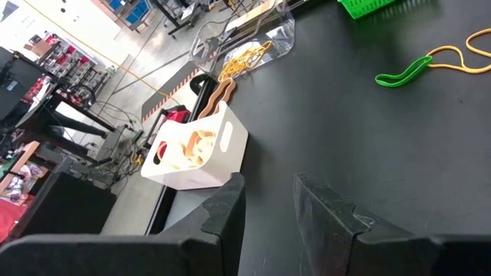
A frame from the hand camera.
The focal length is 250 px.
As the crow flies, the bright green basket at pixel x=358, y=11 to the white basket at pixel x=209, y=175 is forty-one centimetres.
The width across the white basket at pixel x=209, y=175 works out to twenty-two centimetres.
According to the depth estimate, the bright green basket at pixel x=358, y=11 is forty-seven centimetres from the camera.
